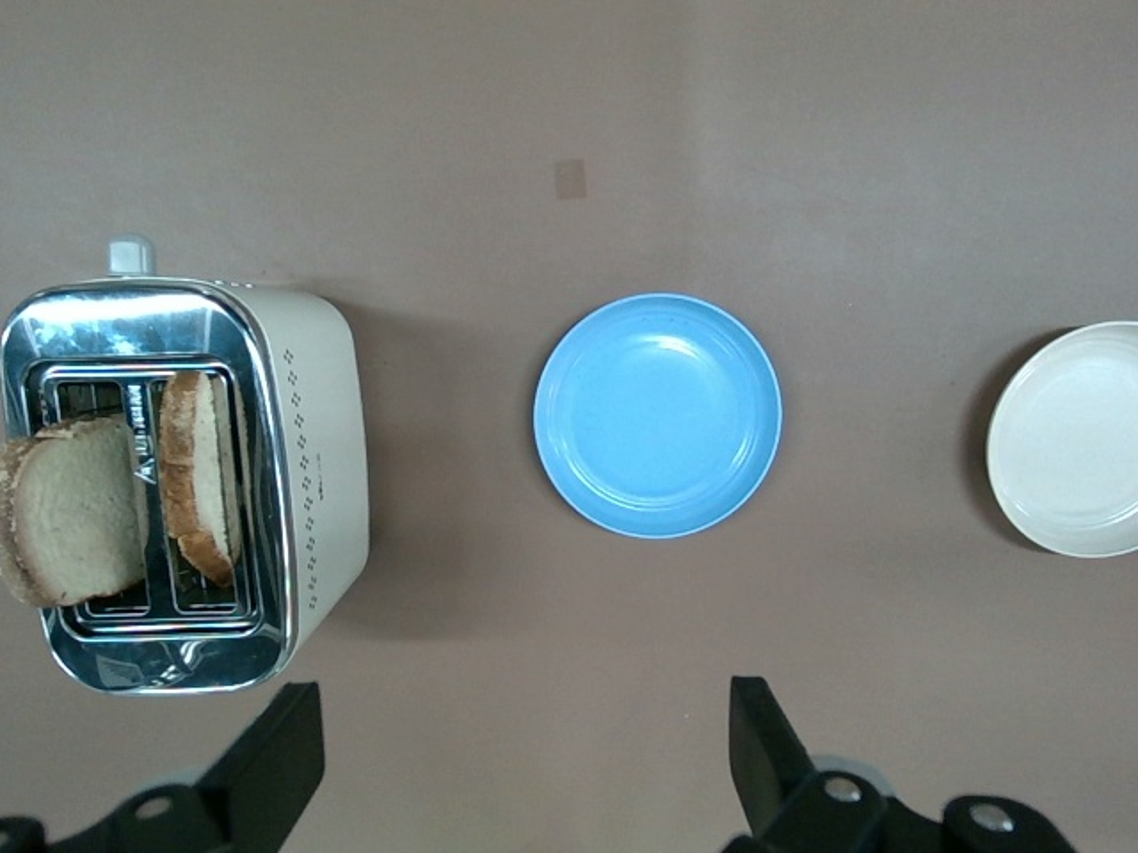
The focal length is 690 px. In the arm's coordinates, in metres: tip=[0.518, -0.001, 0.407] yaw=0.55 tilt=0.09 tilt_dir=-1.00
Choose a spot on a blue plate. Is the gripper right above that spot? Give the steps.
Blue plate: at (657, 414)
Spot straight below the gripper: (561, 422)
Offset right in the image ≈ 0.078 m
Offset up in the image ≈ 0.004 m
Image right, in the arm's axes = (cos(yaw), sin(yaw)) = (cos(0.55), sin(0.55)) = (0.853, 0.523)
Image up, in the arm's axes = (-sin(yaw), cos(yaw)) = (-0.523, 0.853)
Move = offset right × image right + offset up × image up = 0.078 × (0.853, 0.523) + 0.004 × (-0.523, 0.853) = (0.064, 0.044) m
Goal = tip + move = (0.518, -0.001) + (0.064, 0.044) = (0.582, 0.043) m
Length of the move = √(0.064² + 0.044²) = 0.078 m
Lined up (within 0.02 m)? 0.078 ≥ 0.02, so no
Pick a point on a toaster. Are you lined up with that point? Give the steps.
Toaster: at (312, 480)
Spot straight below the gripper: (561, 422)
Offset right in the image ≈ -0.157 m
Offset up in the image ≈ -0.014 m
Image right, in the arm's axes = (cos(yaw), sin(yaw)) = (cos(0.55), sin(0.55)) = (0.853, 0.523)
Image up, in the arm's axes = (-sin(yaw), cos(yaw)) = (-0.523, 0.853)
Move = offset right × image right + offset up × image up = -0.157 × (0.853, 0.523) + (-0.014) × (-0.523, 0.853) = (-0.127, -0.094) m
Goal = tip + move = (0.518, -0.001) + (-0.127, -0.094) = (0.391, -0.095) m
Length of the move = √((-0.127)² + (-0.094)²) = 0.158 m
Lined up (within 0.02 m)? 0.158 ≥ 0.02, so no
